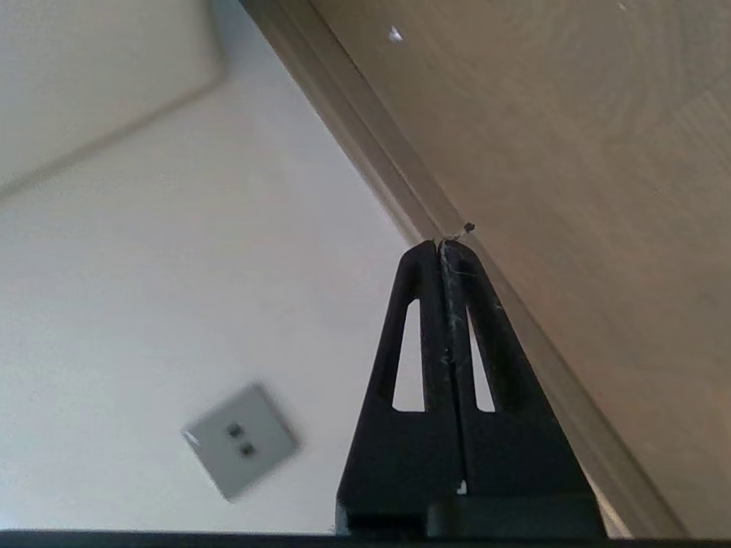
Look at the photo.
| the spot at 142,423 depth value (millimetres) | 509 |
| spatial distance the spot at 480,126 to the spot at 159,435 (millimetres) | 446 |
| measured depth of the spot at 158,424 (millimetres) | 510 |
